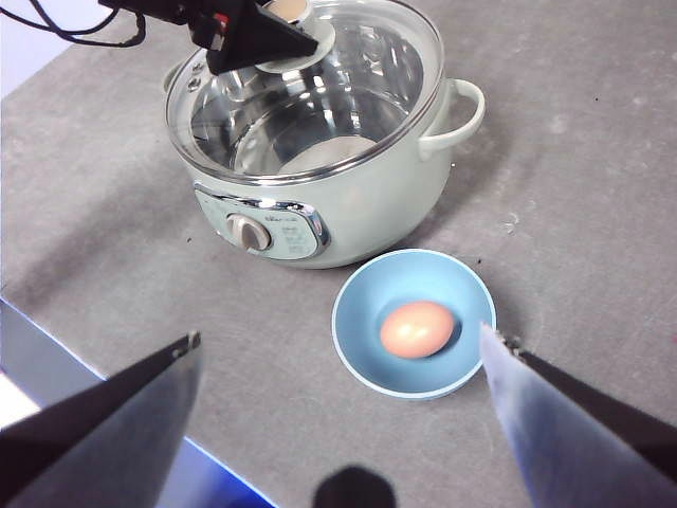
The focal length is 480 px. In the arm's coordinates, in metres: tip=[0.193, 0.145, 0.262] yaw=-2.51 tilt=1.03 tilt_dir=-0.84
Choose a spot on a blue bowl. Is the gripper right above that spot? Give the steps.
Blue bowl: pixel (360, 361)
Going straight down, the gripper lands: below the image
Offset right in the image ≈ -0.022 m
Offset up in the image ≈ 0.093 m
Image right, in the arm's axes = (cos(yaw), sin(yaw)) = (cos(-2.51), sin(-2.51)) = (-0.807, -0.590)
Image up, in the arm's axes = (-sin(yaw), cos(yaw)) = (0.590, -0.807)
Move = offset right * image right + offset up * image up = -0.022 * (-0.807, -0.590) + 0.093 * (0.590, -0.807) = (0.073, -0.062) m
New position = tip + move = (0.193, 0.145) + (0.073, -0.062) = (0.266, 0.083) m
Length of the move = sqrt(0.073^2 + (-0.062)^2) = 0.096 m
Lined up (within 0.02 m)? 0.096 >= 0.02, so no
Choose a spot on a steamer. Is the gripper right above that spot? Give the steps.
Steamer: pixel (360, 202)
Going straight down, the gripper lands: below the image
Offset right in the image ≈ -0.012 m
Offset up in the image ≈ 0.190 m
Image right, in the arm's axes = (cos(yaw), sin(yaw)) = (cos(-2.51), sin(-2.51)) = (-0.807, -0.590)
Image up, in the arm's axes = (-sin(yaw), cos(yaw)) = (0.590, -0.807)
Move = offset right * image right + offset up * image up = -0.012 * (-0.807, -0.590) + 0.190 * (0.590, -0.807) = (0.122, -0.146) m
New position = tip + move = (0.193, 0.145) + (0.122, -0.146) = (0.315, -0.001) m
Length of the move = sqrt(0.122^2 + (-0.146)^2) = 0.190 m
Lined up (within 0.02 m)? 0.190 >= 0.02, so no
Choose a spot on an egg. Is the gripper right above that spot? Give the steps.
Egg: pixel (415, 329)
Going straight down, the gripper lands: below the image
Offset right in the image ≈ 0.021 m
Offset up in the image ≈ 0.113 m
Image right, in the arm's axes = (cos(yaw), sin(yaw)) = (cos(-2.51), sin(-2.51)) = (-0.807, -0.590)
Image up, in the arm's axes = (-sin(yaw), cos(yaw)) = (0.590, -0.807)
Move = offset right * image right + offset up * image up = 0.021 * (-0.807, -0.590) + 0.113 * (0.590, -0.807) = (0.050, -0.104) m
New position = tip + move = (0.193, 0.145) + (0.050, -0.104) = (0.243, 0.041) m
Length of the move = sqrt(0.050^2 + (-0.104)^2) = 0.115 m
Lined up (within 0.02 m)? 0.115 >= 0.02, so no
